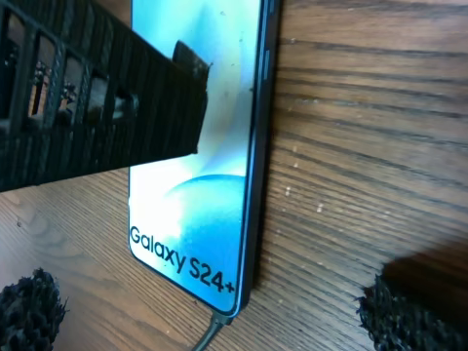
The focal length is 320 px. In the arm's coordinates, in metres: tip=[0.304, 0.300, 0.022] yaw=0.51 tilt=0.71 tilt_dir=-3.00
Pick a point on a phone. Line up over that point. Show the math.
Phone: at (196, 191)
Spot straight below the gripper: (277, 251)
Gap right in the picture: about -0.032 m
Gap up in the picture: about 0.020 m
Picture right, in the arm's axes = (cos(yaw), sin(yaw)) = (cos(0.51), sin(0.51)) = (0.873, 0.488)
Picture up, in the arm's axes = (-sin(yaw), cos(yaw)) = (-0.488, 0.873)
Move = gap right * picture right + gap up * picture up = -0.032 * (0.873, 0.488) + 0.020 * (-0.488, 0.873) = (-0.038, 0.002) m
Goal = tip + move = (0.304, 0.300) + (-0.038, 0.002) = (0.266, 0.302) m
Distance to move = sqrt((-0.038)^2 + 0.002^2) = 0.038 m
Lined up before the move (within 0.02 m)? 0.038 >= 0.02, so no
